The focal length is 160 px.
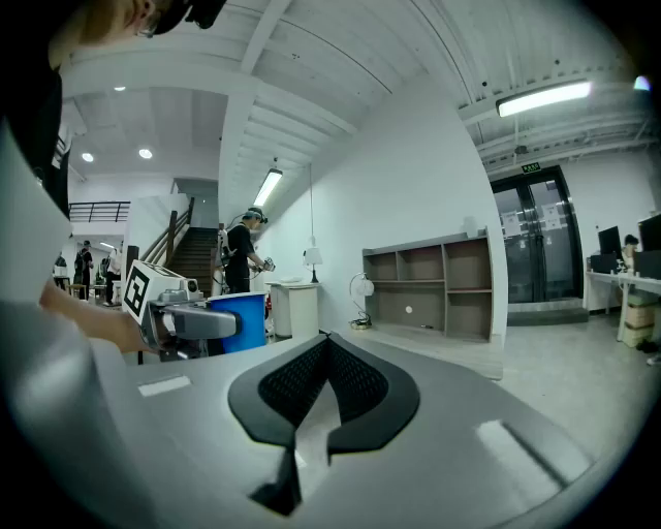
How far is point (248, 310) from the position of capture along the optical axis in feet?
0.520

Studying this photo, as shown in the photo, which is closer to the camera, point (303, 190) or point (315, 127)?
point (315, 127)

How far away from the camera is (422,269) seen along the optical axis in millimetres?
995

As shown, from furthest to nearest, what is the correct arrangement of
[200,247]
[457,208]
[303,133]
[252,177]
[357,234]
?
[200,247]
[252,177]
[303,133]
[357,234]
[457,208]

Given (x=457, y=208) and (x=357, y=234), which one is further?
(x=357, y=234)

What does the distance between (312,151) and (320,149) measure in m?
0.126

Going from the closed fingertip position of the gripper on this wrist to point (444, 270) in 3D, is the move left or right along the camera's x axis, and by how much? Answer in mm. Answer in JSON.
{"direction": "right", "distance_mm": 647}

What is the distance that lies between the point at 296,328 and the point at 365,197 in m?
1.456

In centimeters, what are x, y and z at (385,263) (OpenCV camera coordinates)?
(43.9, 2.6, 123.5)

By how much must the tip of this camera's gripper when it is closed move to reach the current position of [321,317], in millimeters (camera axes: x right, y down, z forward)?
(-128, 698, 1877)

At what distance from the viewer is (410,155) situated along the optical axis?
1.025m

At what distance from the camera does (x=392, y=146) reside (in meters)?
1.137

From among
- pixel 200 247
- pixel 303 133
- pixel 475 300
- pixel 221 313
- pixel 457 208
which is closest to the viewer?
pixel 221 313

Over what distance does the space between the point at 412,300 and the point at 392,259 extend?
0.341 meters

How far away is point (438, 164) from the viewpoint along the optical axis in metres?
0.867

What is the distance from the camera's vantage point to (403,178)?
3.597 ft

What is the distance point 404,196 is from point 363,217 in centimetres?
44.2

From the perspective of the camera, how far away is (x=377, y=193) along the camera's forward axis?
1305 millimetres

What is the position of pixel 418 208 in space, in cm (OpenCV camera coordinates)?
(62.8, -38.1, 101.6)

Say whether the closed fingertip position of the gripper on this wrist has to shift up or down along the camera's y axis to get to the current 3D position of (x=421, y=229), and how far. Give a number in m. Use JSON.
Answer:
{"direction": "up", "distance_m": 0.272}

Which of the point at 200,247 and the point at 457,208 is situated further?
the point at 200,247

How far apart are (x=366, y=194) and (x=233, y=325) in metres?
1.516

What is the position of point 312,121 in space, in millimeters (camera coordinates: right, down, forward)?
(-233, -1659, 1486)

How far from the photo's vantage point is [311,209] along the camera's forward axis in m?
2.211

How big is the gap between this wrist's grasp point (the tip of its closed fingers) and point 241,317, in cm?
9.5

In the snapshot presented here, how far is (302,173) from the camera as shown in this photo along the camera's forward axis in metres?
2.465

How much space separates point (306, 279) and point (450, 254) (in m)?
1.864
